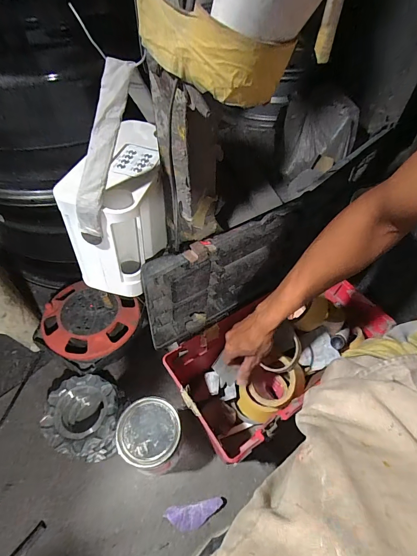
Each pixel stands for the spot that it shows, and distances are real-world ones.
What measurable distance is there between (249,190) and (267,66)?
916 millimetres

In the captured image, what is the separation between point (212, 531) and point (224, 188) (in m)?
0.95

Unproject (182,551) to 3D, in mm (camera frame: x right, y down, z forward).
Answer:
(-41, 436, 493)

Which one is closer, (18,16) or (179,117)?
(179,117)

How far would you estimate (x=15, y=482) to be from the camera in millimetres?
541

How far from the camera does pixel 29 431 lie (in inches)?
23.23

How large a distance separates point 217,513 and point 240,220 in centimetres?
70.3

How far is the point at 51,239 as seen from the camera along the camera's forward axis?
66.7 centimetres

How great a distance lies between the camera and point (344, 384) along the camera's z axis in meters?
0.28

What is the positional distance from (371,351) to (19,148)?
23.25 inches

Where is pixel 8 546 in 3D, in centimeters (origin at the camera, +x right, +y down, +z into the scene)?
(-31.5, 42.2, 48.6)

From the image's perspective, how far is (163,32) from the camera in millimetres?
254

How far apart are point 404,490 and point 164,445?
13.88 inches

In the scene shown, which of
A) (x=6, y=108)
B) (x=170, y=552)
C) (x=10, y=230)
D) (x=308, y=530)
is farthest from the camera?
(x=10, y=230)

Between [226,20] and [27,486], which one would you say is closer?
[226,20]

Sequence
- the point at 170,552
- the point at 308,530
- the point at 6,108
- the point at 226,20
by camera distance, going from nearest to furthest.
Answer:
the point at 308,530, the point at 226,20, the point at 6,108, the point at 170,552

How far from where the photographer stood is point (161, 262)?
40.7 cm

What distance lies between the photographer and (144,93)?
0.36 metres

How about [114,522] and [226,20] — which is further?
[114,522]

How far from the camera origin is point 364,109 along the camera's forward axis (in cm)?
96.7

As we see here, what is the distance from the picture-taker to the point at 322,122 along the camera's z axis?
34.90 inches

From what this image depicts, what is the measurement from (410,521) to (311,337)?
0.42 metres

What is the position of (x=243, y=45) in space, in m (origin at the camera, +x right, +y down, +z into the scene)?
(0.026, -0.171, 0.227)
